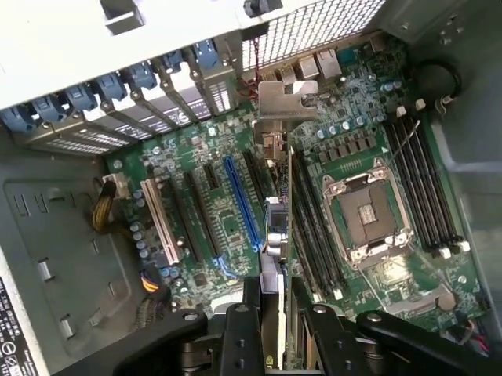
Input: For a two-finger grasp, how wide is the CPU socket?
A) 5 cm
B) 3 cm
C) 8 cm
Output: C
